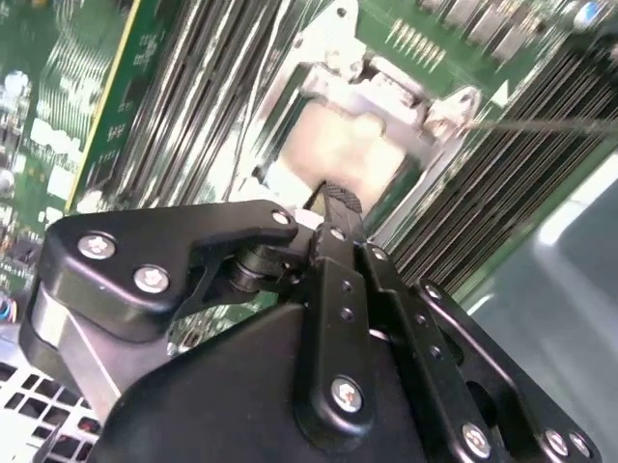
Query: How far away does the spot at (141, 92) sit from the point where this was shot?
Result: ~5.4 inches.
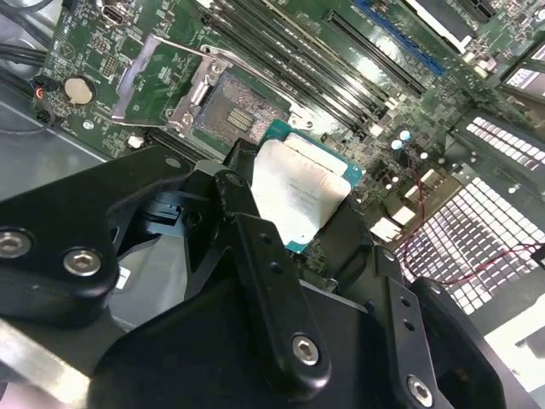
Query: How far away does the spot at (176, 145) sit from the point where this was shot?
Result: ~11.0 inches.
